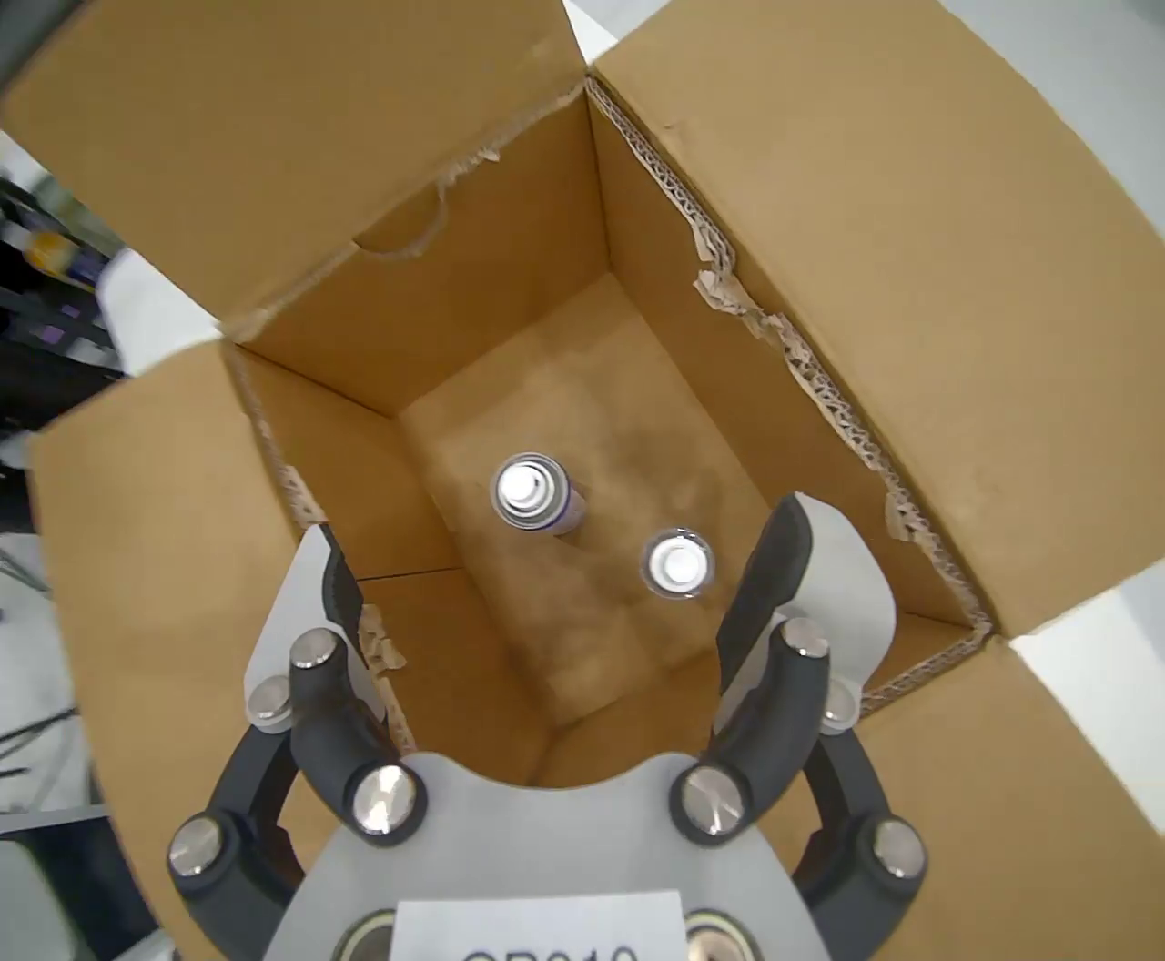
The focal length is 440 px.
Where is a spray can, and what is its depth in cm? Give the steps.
Location: (531, 491)
Edge pixels: (502, 518), (567, 476)
Span in the image = √((567 - 502)² + (518 - 476)²) = 77 px
Actual span ≈ 4.3 cm
Depth = focal length · actual span / span in the image = 440 · 4.3 / 77 = 24.6 cm
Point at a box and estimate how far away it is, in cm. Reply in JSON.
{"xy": [798, 245], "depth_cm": 18.1}
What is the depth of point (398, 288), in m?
0.27
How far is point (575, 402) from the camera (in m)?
0.35
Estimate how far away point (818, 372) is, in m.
0.18
